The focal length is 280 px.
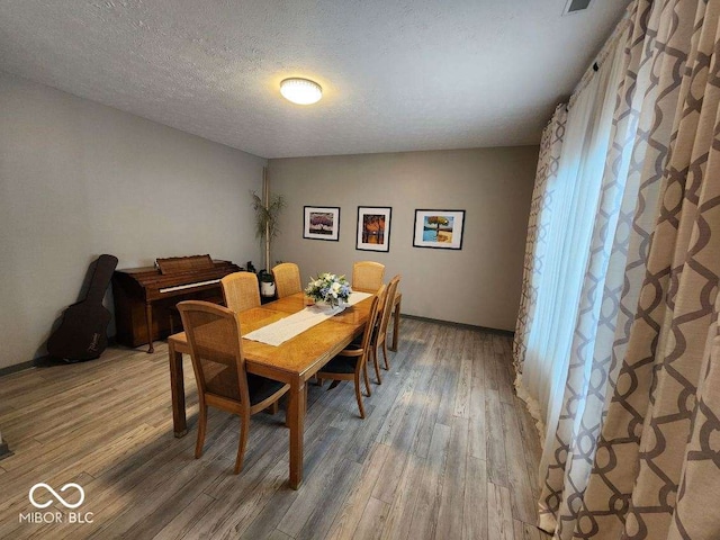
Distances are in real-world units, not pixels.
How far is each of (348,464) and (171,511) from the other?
938mm

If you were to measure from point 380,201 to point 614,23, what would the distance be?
3.15 meters

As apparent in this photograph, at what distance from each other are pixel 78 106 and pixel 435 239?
4.27m

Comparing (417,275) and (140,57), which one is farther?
(417,275)

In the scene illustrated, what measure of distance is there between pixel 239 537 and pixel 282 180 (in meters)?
4.77

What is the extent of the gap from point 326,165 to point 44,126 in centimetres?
319

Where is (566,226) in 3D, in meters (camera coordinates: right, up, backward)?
(1.48, 0.31, -2.02)

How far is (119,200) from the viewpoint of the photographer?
10.2 ft

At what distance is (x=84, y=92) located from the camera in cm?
260

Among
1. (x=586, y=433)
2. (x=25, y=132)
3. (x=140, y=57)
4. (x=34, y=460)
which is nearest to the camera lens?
(x=586, y=433)

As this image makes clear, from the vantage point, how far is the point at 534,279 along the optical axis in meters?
2.59

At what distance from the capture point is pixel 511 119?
278 cm

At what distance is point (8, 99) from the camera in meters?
2.31

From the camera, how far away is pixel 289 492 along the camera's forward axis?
155cm

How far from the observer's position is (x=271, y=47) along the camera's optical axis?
1.79 meters

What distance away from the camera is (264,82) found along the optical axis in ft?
7.33

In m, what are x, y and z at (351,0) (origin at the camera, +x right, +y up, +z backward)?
(-0.04, 1.32, -1.38)

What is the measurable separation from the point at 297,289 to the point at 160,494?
6.72 ft

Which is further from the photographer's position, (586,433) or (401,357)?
(401,357)

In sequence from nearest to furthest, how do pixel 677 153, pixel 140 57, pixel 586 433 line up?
pixel 677 153
pixel 586 433
pixel 140 57

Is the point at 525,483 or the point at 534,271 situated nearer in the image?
the point at 525,483

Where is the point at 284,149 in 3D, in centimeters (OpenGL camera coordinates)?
(-117, 187, -434)

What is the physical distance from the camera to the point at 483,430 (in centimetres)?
210
